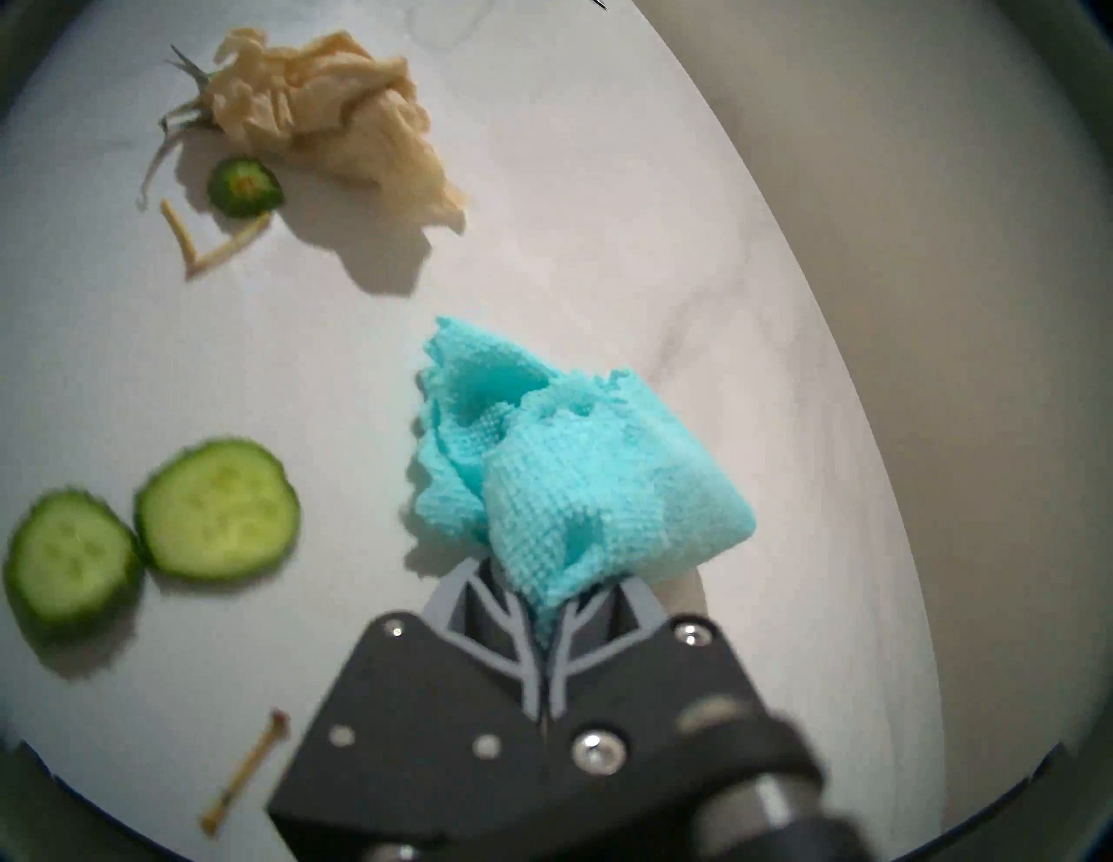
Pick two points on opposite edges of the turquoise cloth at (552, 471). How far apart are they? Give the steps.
Real span ≈ 8.2 cm
Edges: (429, 340), (655, 581)
Apparent span = √((655 - 429)² + (581 - 340)²) = 330 px
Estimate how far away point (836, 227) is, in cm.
66.0
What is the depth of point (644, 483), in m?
0.094
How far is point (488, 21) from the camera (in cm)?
23.8
